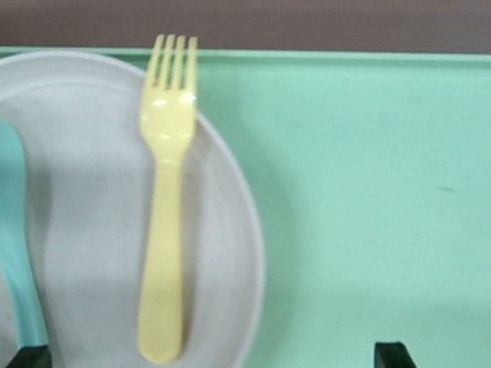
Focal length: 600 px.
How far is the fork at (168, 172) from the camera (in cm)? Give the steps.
True size ≈ 16.1 cm
Edge pixels: (167, 364), (170, 34)
Size in the image = √((170 - 167)² + (364 - 34)²) = 330 px
Depth = focal length · true size / size in the image = 600 · 16.1 / 330 = 29.3 cm
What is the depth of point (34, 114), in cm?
30.6
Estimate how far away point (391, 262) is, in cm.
28.7
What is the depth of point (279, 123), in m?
0.293
